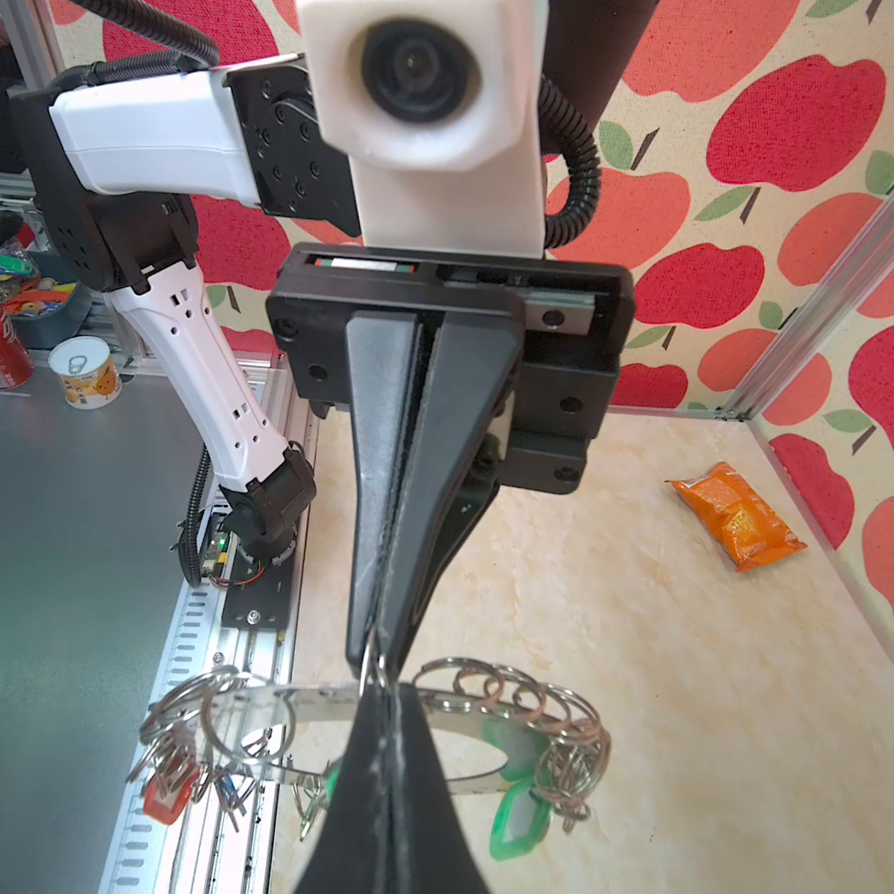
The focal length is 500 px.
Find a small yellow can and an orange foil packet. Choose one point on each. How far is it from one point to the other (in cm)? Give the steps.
Small yellow can: pixel (79, 358), depth: about 68.6 cm
Orange foil packet: pixel (740, 519), depth: about 64.5 cm
Difference in the image plane: about 89.8 cm
Depth difference = 68.6 - 64.5 = 4.1 cm
Straight-line distance = sqrt(difference in the image plane^2 + depth difference^2) = sqrt(89.8^2 + 4.1^2) = 89.9 cm
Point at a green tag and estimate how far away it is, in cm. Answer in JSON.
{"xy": [531, 827], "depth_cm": 13.9}
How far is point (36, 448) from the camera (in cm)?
66.0
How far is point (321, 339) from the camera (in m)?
0.15
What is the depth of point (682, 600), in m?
0.62
